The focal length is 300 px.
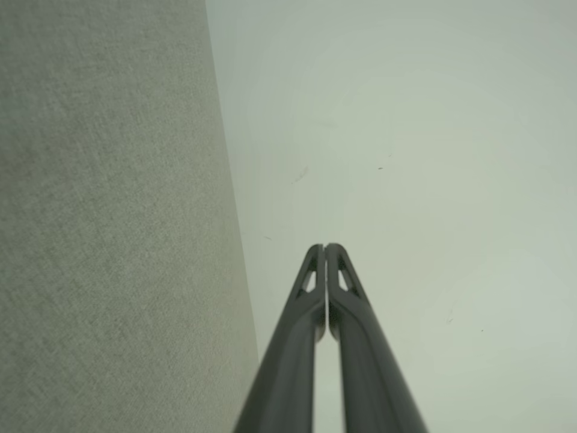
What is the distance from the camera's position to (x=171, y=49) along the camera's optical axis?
7.80 inches

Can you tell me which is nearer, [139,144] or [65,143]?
[65,143]

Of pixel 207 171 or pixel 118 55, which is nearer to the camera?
pixel 118 55

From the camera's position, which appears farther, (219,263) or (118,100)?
(219,263)

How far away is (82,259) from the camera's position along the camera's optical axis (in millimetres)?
141

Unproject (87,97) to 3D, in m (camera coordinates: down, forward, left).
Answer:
(-0.054, 0.137, 0.090)

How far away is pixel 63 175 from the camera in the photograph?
0.129 meters

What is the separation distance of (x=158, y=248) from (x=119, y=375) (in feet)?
0.238

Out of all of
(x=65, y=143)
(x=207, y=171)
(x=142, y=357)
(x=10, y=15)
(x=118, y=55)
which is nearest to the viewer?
(x=10, y=15)

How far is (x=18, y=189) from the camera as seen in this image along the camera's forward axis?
0.369 ft

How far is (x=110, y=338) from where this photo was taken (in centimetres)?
16.1

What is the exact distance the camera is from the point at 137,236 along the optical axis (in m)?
0.176

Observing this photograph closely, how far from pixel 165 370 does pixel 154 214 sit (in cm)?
11.1

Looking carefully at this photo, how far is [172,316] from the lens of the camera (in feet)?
0.717

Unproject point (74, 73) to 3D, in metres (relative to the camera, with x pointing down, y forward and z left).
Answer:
(-0.061, 0.130, 0.091)

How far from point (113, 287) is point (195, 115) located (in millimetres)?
140

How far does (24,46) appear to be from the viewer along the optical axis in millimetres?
109

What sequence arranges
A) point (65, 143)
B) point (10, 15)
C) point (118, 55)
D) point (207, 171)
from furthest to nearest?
point (207, 171) > point (118, 55) > point (65, 143) > point (10, 15)

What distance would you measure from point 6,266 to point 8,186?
1.12 inches

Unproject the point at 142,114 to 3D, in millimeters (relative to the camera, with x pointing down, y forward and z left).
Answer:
(-58, 173, 83)

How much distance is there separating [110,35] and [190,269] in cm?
16.1

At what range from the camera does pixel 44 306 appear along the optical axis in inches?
4.95

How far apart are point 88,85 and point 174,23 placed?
96 mm
